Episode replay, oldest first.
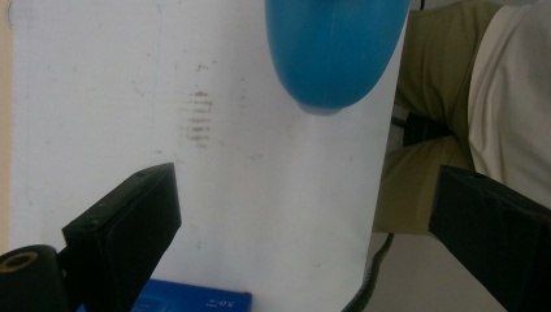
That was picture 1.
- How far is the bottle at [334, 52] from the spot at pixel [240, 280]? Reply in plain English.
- Straight-line distance, the bottle at [334, 52] to the spot at pixel [240, 280]: 35 centimetres.
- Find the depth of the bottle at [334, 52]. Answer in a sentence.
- The camera is separated from the bottle at [334, 52] by 10 centimetres.
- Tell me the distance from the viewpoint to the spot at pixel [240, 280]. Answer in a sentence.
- In camera coordinates, the spot at pixel [240, 280] has a depth of 38 centimetres.
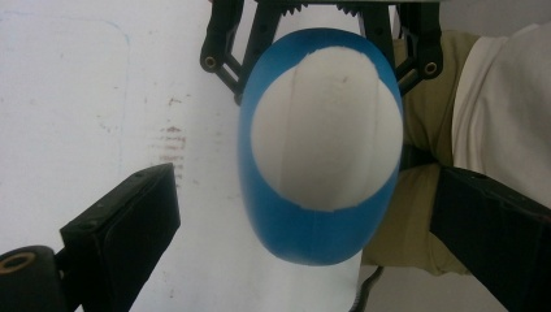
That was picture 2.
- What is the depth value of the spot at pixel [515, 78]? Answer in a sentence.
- The estimated depth of the spot at pixel [515, 78] from the camera is 35 centimetres.
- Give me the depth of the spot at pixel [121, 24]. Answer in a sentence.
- As far as I can tell, the spot at pixel [121, 24] is 33 centimetres from the camera.
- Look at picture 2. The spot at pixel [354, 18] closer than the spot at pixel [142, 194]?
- nope
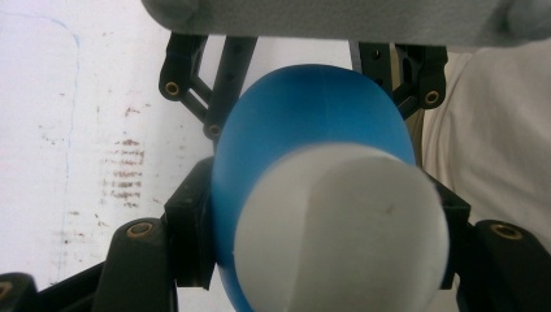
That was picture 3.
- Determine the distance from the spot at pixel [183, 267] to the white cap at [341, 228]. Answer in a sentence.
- The white cap at [341, 228] lies at a distance from the spot at pixel [183, 267] of about 5 centimetres.
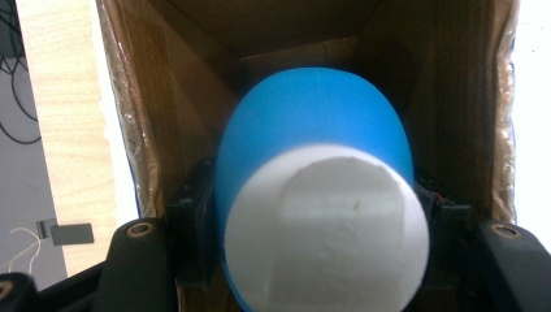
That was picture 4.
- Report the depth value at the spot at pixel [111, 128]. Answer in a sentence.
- The distance from the camera to the spot at pixel [111, 128] is 26 centimetres.
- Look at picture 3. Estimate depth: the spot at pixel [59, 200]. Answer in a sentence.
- The estimated depth of the spot at pixel [59, 200] from the camera is 29 centimetres.
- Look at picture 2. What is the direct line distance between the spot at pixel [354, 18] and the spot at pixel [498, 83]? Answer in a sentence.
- Between the spot at pixel [354, 18] and the spot at pixel [498, 83], the distance is 22 centimetres.
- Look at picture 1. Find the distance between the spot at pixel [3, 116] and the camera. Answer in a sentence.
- From the lens, the spot at pixel [3, 116] is about 39 centimetres away.
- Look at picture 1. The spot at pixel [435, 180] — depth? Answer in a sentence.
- Relative to the camera, the spot at pixel [435, 180] sits at a depth of 46 centimetres.
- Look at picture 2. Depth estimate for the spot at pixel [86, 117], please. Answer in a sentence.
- Looking through the camera, the spot at pixel [86, 117] is about 33 centimetres away.
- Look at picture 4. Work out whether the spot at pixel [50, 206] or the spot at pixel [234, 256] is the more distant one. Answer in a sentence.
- For the spot at pixel [50, 206] versus the spot at pixel [234, 256], the deeper object is the spot at pixel [50, 206].
